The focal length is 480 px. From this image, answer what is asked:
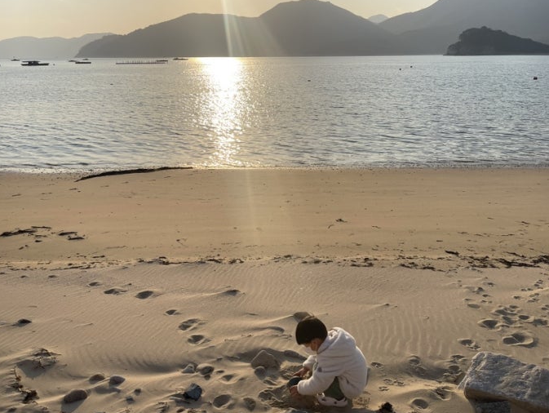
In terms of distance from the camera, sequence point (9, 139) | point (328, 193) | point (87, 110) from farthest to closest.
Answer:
point (87, 110)
point (9, 139)
point (328, 193)

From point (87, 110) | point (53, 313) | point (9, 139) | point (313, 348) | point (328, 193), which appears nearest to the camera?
point (313, 348)

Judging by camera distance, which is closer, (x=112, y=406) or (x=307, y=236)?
(x=112, y=406)

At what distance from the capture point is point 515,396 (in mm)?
3860

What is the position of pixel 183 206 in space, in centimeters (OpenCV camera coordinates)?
(-223, 1, 1171)

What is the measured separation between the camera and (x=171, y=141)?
82.0 feet

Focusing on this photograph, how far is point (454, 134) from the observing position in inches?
1017

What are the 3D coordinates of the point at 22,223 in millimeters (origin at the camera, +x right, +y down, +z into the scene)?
(-5515, 366, 10386)

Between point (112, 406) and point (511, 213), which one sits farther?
point (511, 213)

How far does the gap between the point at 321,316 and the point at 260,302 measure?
837 mm

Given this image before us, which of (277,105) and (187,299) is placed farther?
(277,105)

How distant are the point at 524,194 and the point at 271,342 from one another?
10.5 metres

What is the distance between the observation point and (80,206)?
39.0 ft

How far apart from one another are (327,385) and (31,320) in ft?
12.0

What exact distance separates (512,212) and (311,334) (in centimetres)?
901

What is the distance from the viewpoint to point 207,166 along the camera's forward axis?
18.7 metres

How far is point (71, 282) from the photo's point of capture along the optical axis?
6.62 m

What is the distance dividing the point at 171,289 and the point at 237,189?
24.1 feet

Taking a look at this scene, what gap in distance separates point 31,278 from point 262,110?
109ft

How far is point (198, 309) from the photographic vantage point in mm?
5760

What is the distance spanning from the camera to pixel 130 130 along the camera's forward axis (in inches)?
1128

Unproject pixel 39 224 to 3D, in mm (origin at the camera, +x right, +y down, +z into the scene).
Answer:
(-5083, 379, 10273)

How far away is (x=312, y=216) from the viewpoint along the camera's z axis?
35.3 feet
